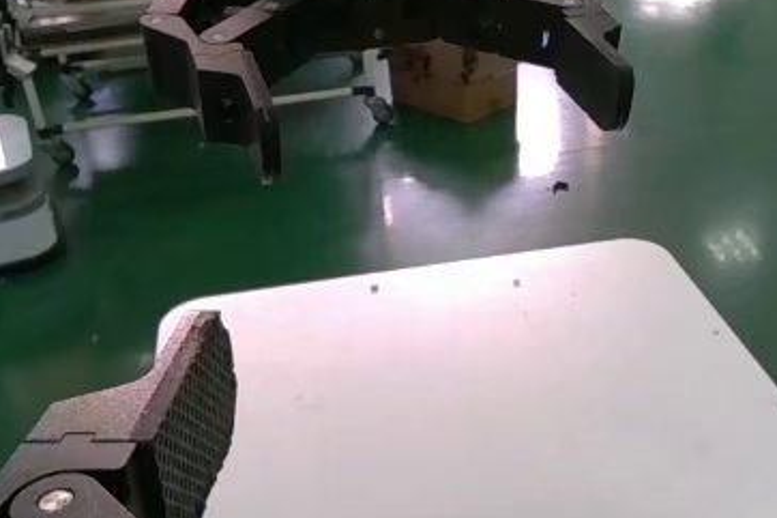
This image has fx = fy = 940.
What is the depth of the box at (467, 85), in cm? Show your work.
Actual size ≈ 42.8 cm
Edges: (391, 66), (515, 98)
Size in pixels = √((515 − 391)² + (98 − 66)²) = 128 px
Distance from the camera = focal length × actual size / size in pixels = 940 × 42.8 / 128 = 314.3 cm
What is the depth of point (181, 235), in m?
2.41
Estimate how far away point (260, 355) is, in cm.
91.8
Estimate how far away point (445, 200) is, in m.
2.54
